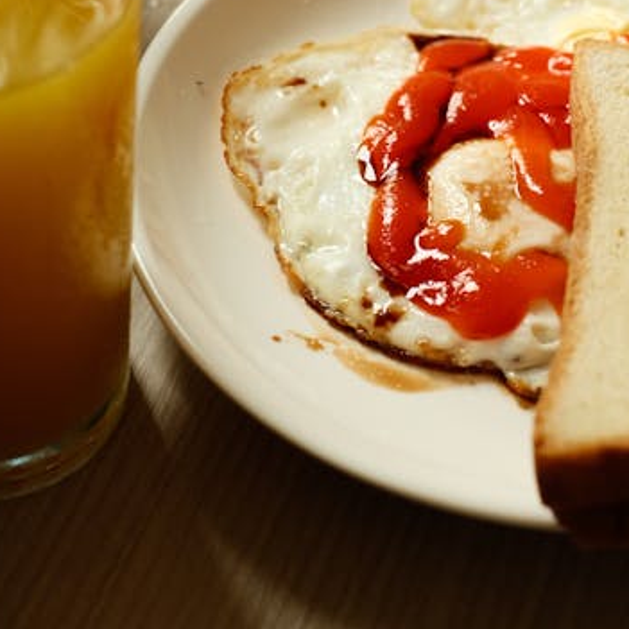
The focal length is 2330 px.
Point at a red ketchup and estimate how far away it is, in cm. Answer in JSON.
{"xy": [438, 124], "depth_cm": 53.0}
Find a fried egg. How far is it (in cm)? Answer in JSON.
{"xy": [463, 181], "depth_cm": 51.8}
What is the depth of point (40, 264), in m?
0.435
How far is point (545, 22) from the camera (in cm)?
58.0
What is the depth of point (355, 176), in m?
0.522
